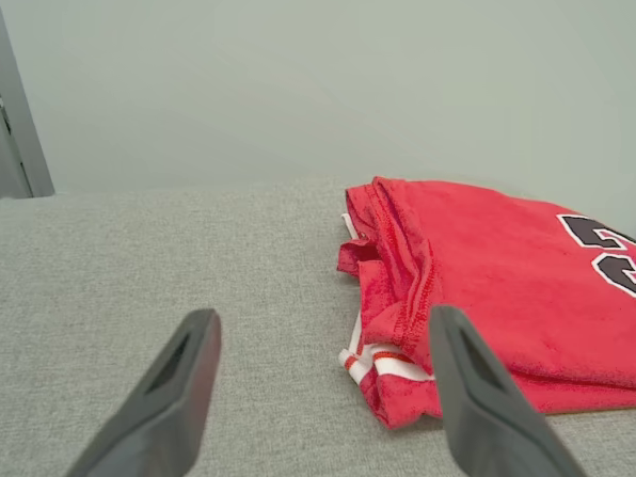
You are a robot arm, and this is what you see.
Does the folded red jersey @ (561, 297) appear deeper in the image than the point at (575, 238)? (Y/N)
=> N
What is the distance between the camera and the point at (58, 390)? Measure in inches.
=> 9.1 in
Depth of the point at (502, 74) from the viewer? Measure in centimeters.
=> 73.7 cm
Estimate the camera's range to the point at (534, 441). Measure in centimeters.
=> 7.5 cm
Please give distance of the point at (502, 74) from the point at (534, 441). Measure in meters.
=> 0.741 m
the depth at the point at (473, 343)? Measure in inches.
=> 3.7 in
